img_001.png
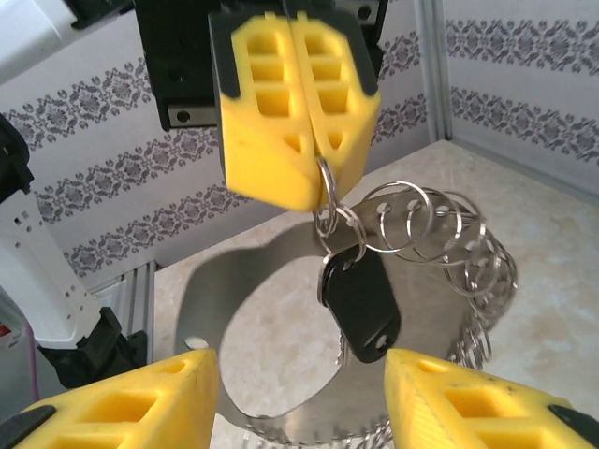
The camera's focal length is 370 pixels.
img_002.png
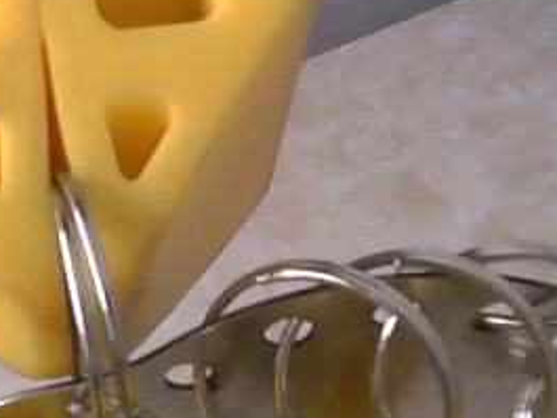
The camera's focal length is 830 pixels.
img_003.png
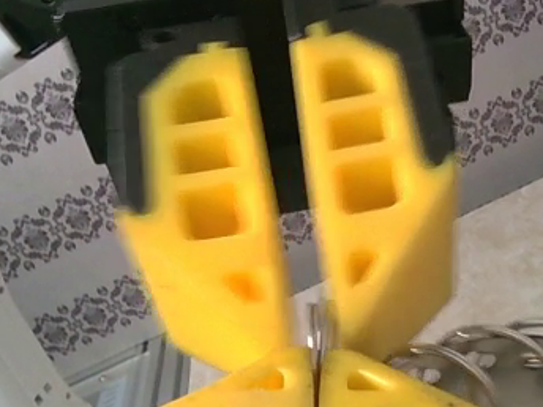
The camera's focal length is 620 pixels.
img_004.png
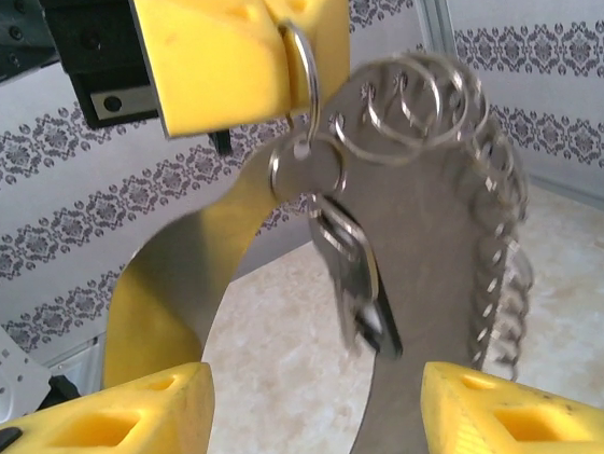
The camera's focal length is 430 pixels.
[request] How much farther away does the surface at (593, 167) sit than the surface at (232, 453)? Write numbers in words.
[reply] thirteen centimetres
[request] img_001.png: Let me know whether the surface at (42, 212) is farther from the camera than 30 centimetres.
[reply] yes
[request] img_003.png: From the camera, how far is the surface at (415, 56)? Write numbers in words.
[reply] twelve centimetres
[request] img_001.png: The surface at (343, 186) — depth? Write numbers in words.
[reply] twelve centimetres
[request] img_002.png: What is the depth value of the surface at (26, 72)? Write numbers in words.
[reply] six centimetres
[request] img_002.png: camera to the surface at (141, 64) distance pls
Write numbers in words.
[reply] six centimetres
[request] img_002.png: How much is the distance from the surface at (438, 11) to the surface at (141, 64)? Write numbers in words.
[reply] seventy-four centimetres
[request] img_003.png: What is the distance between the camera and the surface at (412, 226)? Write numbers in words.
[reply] ten centimetres
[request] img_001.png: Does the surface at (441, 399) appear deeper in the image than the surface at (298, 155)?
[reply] no
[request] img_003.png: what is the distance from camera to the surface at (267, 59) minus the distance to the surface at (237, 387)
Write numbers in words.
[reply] seven centimetres
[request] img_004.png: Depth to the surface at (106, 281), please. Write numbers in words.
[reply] seventy-six centimetres
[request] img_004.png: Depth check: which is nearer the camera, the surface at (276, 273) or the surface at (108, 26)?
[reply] the surface at (108, 26)
